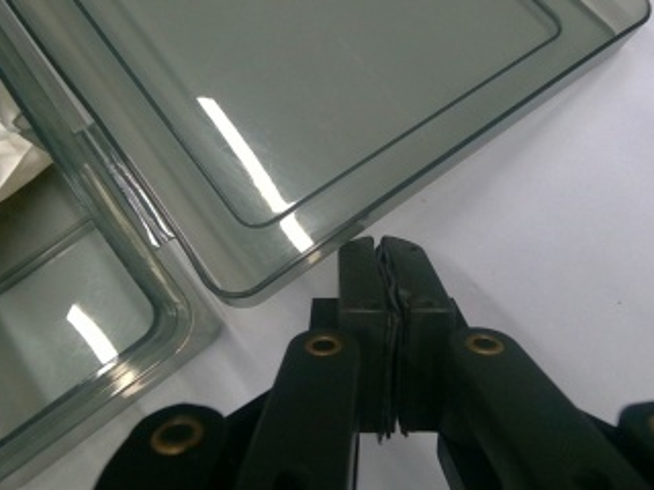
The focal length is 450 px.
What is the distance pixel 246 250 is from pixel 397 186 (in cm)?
4.4

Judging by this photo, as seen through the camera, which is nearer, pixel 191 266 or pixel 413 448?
pixel 413 448

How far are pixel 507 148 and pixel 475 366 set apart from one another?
7.8 cm

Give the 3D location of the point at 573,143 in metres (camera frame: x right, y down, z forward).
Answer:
(0.068, -0.028, 0.121)

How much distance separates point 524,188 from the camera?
0.12 meters

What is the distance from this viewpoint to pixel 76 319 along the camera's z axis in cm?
11.8

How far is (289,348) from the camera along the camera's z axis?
0.07 m

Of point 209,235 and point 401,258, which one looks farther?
point 209,235

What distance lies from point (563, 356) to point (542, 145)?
0.06 m

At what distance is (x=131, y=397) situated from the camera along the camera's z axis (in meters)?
0.11

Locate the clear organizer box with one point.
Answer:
(315,113)

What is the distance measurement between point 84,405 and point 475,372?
0.07 meters

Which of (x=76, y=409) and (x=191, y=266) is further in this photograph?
(x=191, y=266)

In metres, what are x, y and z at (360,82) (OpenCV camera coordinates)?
(0.010, -0.048, 0.130)

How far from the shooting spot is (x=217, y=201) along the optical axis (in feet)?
0.40

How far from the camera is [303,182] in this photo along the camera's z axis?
123mm

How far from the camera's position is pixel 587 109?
0.12m

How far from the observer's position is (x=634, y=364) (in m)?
0.11
